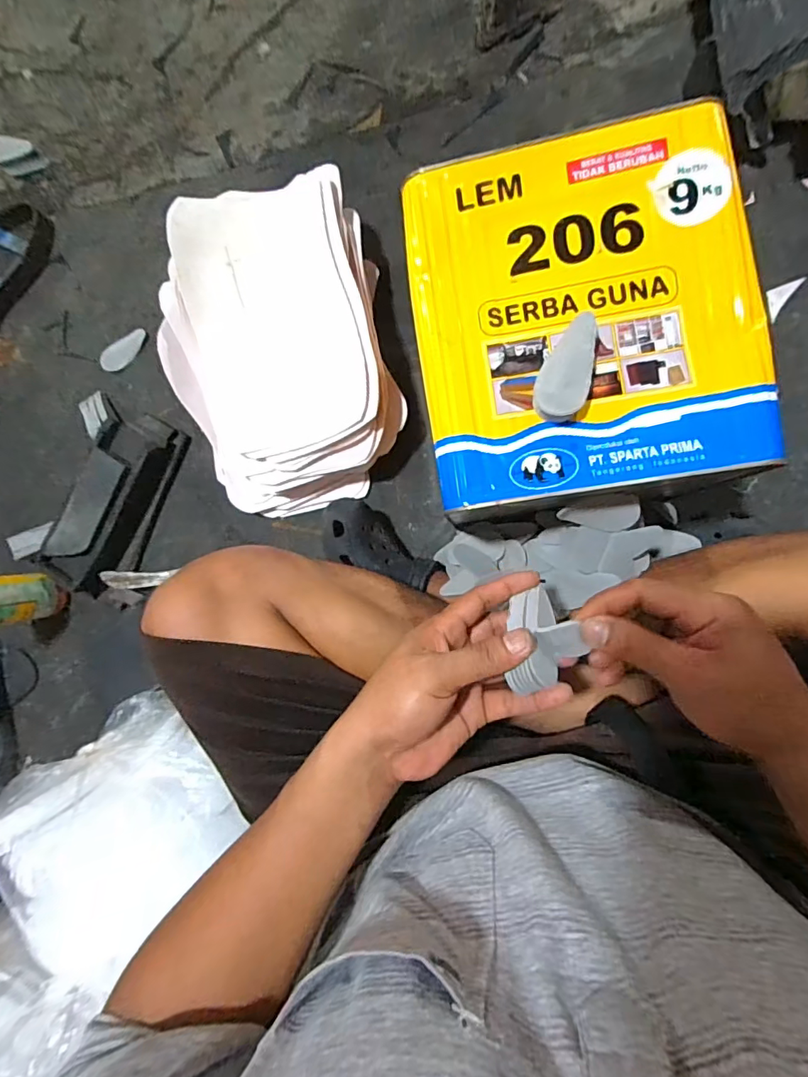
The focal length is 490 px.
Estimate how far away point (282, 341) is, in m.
0.489
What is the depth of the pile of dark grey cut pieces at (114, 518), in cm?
61.7
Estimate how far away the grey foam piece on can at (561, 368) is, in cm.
34.1
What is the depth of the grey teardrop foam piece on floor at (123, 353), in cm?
65.0
